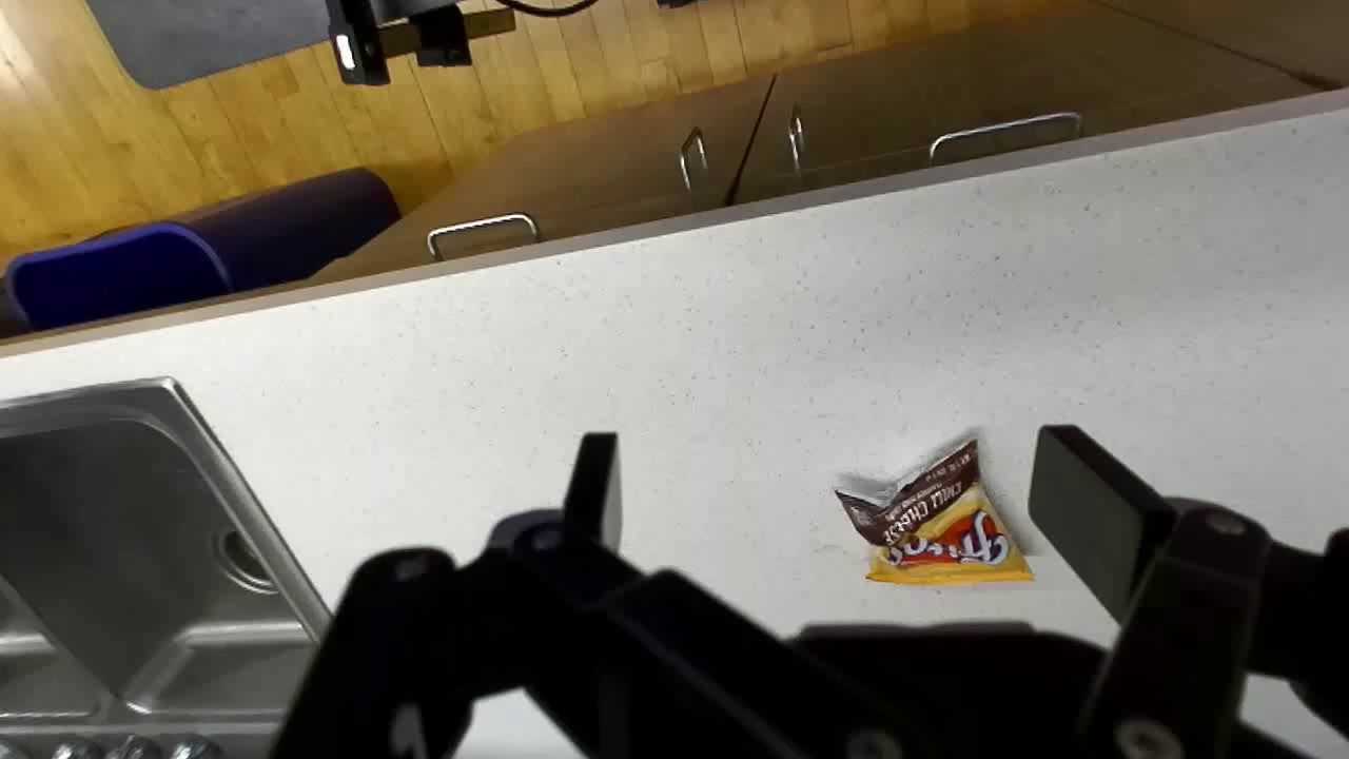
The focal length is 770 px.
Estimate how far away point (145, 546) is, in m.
0.899
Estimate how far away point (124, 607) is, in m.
0.939
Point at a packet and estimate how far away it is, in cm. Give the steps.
Location: (930, 523)
Edges: (870, 558), (995, 511)
Apparent size = √((995 - 870)² + (558 - 511)²) = 134 px
True size ≈ 10.3 cm
Distance from the camera = focal length · true size / apparent size = 770 · 10.3 / 134 = 59.2 cm
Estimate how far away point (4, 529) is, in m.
0.843
